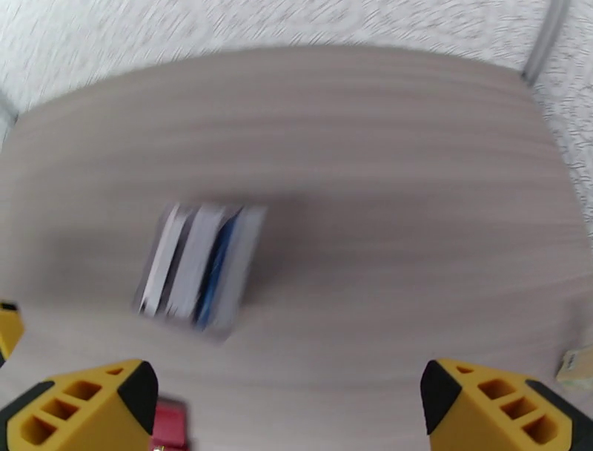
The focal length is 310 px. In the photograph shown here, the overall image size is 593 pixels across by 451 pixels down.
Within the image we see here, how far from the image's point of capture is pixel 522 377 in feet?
0.206

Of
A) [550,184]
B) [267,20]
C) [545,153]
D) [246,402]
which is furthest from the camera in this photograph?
[267,20]

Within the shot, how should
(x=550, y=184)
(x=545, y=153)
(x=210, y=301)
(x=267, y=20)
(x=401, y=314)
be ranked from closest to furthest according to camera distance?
(x=210, y=301) → (x=401, y=314) → (x=550, y=184) → (x=545, y=153) → (x=267, y=20)

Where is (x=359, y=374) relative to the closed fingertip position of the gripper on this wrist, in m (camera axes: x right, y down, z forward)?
(0.055, 0.076, 0.156)

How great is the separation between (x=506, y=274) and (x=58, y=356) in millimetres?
516

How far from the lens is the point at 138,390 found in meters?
0.077

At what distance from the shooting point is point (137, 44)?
1.384ft

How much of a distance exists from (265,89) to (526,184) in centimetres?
36.8

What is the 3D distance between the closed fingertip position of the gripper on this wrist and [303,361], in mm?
177

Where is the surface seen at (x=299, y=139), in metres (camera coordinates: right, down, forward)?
(0.006, -0.103, 0.347)

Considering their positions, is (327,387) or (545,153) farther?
(545,153)

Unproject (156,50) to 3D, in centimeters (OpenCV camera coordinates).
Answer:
(-24.6, -31.9, 44.1)

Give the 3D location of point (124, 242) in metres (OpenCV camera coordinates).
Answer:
(-0.191, 0.014, 0.312)

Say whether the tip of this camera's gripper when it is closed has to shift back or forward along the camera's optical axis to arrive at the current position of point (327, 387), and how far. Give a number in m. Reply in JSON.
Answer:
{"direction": "forward", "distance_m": 0.154}

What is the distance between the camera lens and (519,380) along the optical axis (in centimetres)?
6.2

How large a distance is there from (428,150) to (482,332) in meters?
0.212

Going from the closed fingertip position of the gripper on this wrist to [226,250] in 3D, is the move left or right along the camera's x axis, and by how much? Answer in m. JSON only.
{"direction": "left", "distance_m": 0.050}

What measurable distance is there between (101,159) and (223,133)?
0.605ft

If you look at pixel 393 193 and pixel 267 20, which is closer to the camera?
pixel 393 193

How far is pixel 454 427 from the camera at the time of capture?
0.066 meters

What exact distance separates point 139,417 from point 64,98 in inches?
25.85

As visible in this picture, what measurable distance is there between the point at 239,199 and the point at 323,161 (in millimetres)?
99

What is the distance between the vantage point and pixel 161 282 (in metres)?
0.230

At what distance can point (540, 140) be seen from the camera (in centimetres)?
33.5

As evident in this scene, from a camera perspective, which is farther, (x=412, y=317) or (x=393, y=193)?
(x=393, y=193)

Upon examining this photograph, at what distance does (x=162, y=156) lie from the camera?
354 mm

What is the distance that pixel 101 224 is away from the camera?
1.061 ft
